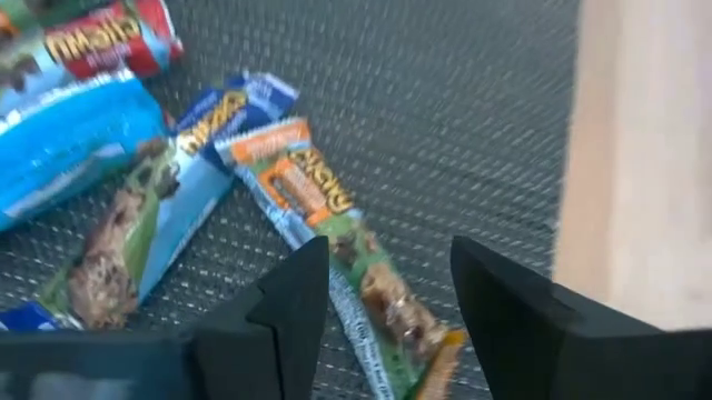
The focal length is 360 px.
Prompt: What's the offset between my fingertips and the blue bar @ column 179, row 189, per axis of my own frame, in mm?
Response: left by 76 / up by 13 / forward by 30

